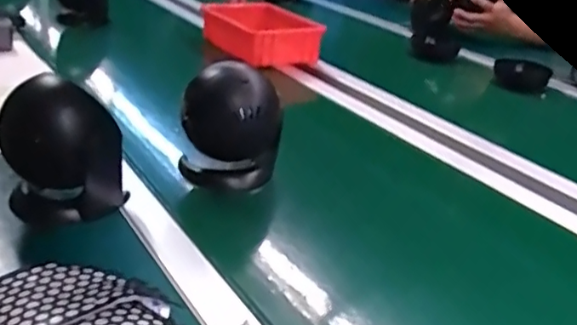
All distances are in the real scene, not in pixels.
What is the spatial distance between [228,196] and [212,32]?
0.60 metres

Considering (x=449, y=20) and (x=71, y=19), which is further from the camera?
(x=449, y=20)

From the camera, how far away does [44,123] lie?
555 mm

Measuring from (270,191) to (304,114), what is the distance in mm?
351

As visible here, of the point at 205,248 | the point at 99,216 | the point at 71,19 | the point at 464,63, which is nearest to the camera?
the point at 99,216

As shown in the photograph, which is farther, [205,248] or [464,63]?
[464,63]

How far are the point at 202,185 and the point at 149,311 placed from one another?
263 mm

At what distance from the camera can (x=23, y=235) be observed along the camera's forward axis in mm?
567

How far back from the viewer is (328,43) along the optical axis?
2.48 meters

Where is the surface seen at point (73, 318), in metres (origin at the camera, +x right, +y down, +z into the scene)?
(-0.155, 0.113, 0.427)

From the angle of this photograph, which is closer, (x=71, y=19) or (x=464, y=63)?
(x=71, y=19)

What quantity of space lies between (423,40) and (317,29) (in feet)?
1.10

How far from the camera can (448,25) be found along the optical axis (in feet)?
5.07

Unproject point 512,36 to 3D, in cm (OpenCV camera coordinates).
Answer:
(58.8, -33.2, 155.0)

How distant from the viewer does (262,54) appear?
114.3cm

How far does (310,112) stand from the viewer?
42.57 inches

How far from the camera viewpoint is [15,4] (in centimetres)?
198.7

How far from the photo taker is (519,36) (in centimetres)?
154.9

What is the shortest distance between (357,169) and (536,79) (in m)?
0.50

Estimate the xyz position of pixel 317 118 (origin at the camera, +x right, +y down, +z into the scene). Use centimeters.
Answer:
(5.2, -7.9, 107.0)

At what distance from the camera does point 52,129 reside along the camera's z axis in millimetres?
564

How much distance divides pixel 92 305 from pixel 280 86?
817 mm

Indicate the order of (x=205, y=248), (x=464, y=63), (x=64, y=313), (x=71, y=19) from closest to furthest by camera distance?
(x=64, y=313)
(x=205, y=248)
(x=71, y=19)
(x=464, y=63)
